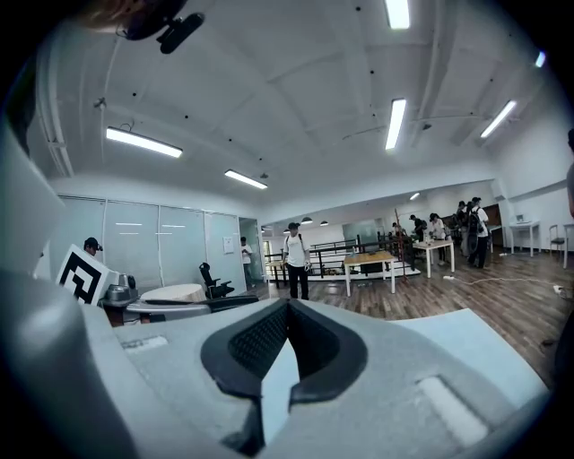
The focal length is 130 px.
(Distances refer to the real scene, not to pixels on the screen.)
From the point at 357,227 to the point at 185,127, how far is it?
782.9 centimetres

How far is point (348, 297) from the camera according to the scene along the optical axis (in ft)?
7.896

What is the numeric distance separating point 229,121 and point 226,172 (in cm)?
97.6

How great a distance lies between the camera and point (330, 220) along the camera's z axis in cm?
684.6

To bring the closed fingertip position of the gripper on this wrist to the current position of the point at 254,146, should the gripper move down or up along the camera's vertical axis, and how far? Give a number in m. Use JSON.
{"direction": "up", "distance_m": 2.002}

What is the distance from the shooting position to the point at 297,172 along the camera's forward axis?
4123 mm

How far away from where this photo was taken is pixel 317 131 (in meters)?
2.499

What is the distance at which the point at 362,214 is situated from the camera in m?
6.571

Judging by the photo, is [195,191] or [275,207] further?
[275,207]

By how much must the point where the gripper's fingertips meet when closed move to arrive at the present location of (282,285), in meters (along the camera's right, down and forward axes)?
(-0.250, 1.574, 3.740)

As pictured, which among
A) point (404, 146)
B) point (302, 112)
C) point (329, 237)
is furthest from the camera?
point (329, 237)

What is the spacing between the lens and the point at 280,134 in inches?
99.64

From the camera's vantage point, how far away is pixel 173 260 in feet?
7.009

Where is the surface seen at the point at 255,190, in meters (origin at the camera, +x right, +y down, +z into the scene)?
(-1.250, -1.425, 4.557)

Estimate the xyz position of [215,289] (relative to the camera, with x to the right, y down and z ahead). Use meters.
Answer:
(-1.562, 1.214, 2.477)

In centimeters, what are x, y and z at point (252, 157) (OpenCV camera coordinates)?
(-97.1, -187.4, 311.5)

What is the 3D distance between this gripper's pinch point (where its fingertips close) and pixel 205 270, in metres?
2.853

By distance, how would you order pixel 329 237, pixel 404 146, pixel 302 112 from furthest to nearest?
pixel 329 237 > pixel 404 146 > pixel 302 112

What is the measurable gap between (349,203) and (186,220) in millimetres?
3970

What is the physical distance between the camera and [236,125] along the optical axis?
2.078 meters

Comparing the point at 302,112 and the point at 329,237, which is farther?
the point at 329,237

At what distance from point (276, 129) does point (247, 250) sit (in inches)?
130.11

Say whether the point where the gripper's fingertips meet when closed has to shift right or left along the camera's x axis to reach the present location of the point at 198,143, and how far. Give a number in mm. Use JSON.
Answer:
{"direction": "left", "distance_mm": 1888}

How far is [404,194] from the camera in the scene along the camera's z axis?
2.805 meters

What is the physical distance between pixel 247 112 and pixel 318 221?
18.939 ft

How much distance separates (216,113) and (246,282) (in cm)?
422.0

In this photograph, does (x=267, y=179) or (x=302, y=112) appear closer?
(x=302, y=112)
